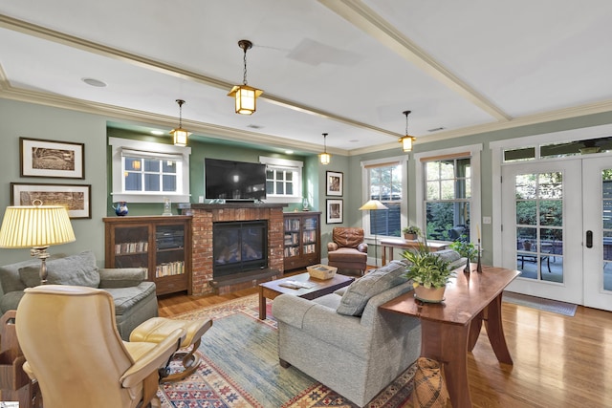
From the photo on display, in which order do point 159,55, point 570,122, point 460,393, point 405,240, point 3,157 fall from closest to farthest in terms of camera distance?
point 460,393 → point 159,55 → point 3,157 → point 570,122 → point 405,240

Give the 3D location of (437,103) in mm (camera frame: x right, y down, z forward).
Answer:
(1636, -1249, 3645)

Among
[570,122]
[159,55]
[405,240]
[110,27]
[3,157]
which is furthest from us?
[405,240]

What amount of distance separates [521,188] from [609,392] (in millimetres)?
2933

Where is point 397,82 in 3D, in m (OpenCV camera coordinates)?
(0.94, -1.24, 3.00)

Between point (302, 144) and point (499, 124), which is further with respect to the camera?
point (302, 144)

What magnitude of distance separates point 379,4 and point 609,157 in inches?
153

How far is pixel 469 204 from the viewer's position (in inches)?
194

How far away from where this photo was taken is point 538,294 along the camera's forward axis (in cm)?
422

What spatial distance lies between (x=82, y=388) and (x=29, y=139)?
3100 mm

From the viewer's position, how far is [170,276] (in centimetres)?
430

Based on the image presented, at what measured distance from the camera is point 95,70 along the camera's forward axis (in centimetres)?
269

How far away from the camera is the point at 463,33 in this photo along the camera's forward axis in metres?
2.15

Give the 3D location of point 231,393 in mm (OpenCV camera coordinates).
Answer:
(-535, 1366, 2113)

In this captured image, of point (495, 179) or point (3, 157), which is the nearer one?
point (3, 157)

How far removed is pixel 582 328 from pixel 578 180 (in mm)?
1906

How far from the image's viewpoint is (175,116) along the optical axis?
4141mm

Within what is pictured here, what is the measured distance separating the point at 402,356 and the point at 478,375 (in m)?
0.72

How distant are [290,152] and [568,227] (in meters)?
4.67

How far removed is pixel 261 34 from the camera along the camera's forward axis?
6.96ft

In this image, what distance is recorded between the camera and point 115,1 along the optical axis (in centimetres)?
178

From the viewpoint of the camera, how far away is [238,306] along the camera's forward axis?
3.87 m

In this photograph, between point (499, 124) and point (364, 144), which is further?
point (364, 144)
